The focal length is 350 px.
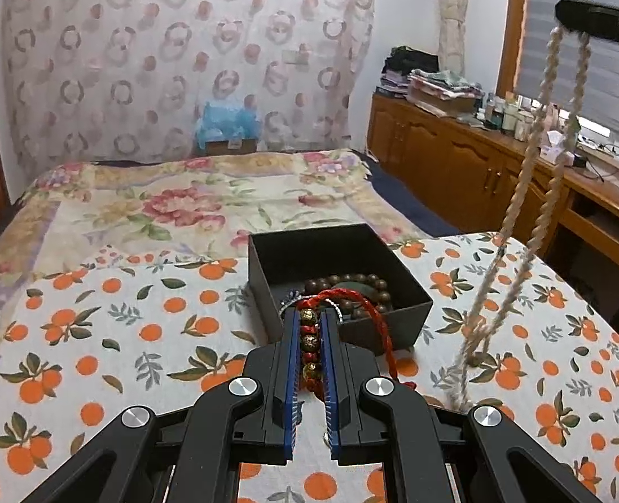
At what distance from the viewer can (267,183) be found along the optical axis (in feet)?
4.18

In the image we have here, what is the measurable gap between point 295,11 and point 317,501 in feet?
7.23

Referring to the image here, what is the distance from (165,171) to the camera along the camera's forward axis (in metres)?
1.27

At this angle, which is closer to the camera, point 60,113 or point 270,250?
point 270,250

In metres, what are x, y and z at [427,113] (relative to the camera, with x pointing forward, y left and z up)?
(1.741, -0.657, 0.758)

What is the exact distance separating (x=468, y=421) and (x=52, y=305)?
368 mm

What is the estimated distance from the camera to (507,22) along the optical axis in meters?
1.45

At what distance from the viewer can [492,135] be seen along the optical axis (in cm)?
146.8

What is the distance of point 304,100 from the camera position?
2016 mm

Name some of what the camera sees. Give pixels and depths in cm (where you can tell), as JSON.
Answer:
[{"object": "wooden dresser", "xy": [481, 165], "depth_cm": 146.1}, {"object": "cream pearl necklace", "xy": [530, 157]}, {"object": "red cord bracelet", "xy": [311, 346]}, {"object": "open black box", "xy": [395, 324]}, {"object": "floral quilt", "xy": [176, 199], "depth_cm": 110.3}, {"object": "orange-print cloth", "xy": [142, 329], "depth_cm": 28.3}]

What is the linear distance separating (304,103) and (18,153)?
1877mm

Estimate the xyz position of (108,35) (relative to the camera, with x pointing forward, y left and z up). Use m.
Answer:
(1.410, 1.128, 1.179)

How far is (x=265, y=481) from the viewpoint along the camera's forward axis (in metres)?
0.19

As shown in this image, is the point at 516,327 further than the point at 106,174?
No

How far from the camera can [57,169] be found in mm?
1103

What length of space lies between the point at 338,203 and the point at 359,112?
1330 mm

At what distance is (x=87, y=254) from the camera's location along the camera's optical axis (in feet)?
2.54

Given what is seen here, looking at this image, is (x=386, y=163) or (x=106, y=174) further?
(x=386, y=163)
